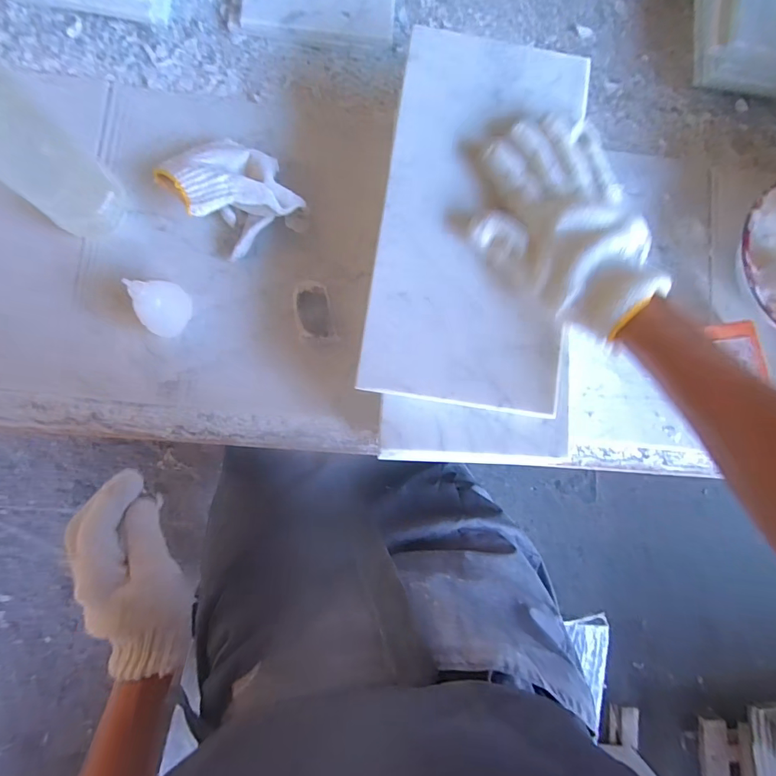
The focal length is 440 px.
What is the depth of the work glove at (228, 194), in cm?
40.8
